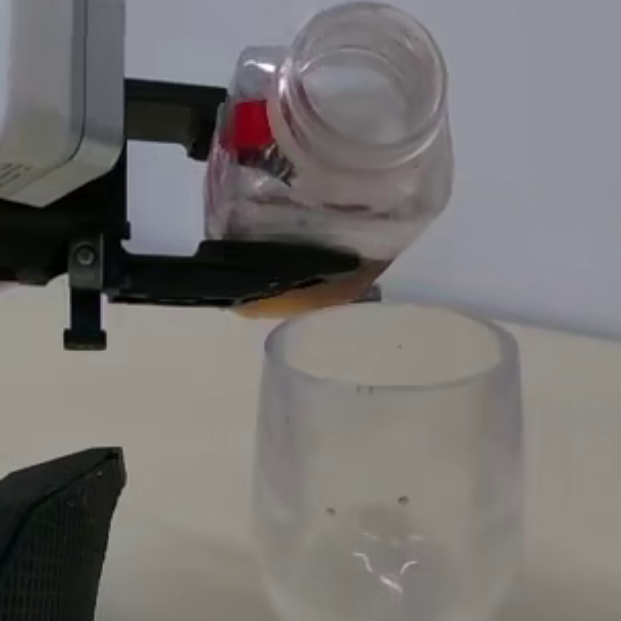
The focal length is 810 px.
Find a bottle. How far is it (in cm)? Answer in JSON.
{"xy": [330, 156], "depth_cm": 18.6}
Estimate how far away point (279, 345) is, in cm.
18.3
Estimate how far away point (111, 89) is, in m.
0.172
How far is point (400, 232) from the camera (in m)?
0.208
